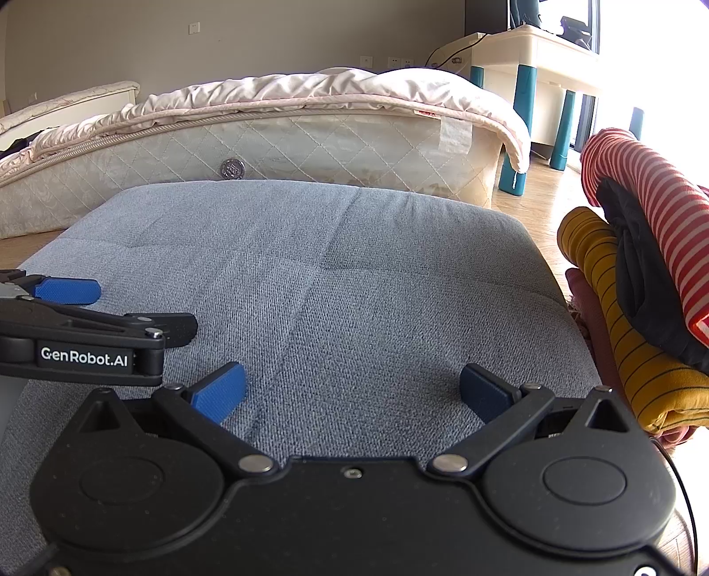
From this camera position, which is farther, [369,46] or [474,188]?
[369,46]

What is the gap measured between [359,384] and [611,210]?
0.940 ft

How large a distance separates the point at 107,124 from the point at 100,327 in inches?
23.85

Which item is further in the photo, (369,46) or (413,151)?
(369,46)

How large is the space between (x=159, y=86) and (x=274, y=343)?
285.8cm

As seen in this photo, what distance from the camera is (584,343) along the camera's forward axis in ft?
0.596

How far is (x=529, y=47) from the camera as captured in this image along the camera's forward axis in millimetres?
501

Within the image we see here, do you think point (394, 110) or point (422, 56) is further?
point (422, 56)

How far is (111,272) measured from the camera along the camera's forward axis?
221mm

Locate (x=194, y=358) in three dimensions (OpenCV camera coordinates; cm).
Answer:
(-8.4, 3.6, 15.9)

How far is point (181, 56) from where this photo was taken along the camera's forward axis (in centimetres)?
181.7

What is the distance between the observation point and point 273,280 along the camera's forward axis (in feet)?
0.703

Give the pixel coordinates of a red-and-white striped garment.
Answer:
(655, 199)

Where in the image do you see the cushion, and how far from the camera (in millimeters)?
[336,283], 214 millimeters

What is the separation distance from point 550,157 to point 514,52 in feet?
2.066

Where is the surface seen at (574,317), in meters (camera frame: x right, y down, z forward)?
(0.214, 0.026, 0.264)

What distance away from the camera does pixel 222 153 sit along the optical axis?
1.630ft

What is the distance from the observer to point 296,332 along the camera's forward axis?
178 millimetres

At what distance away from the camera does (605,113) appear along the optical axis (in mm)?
1027

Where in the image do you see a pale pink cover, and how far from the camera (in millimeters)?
(336,97), 407 millimeters
